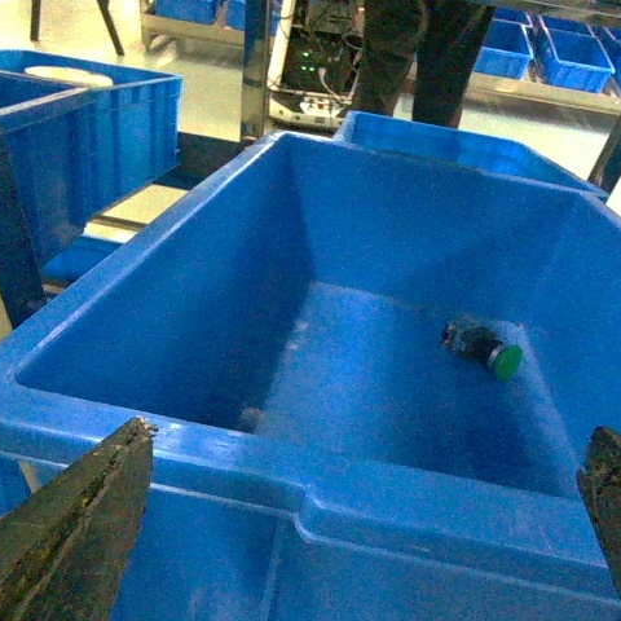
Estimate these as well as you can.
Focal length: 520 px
how far is the green button from the camera along each axis (x right, y up, z backward)? give three numbers in millimeters. (167, -30, -512)
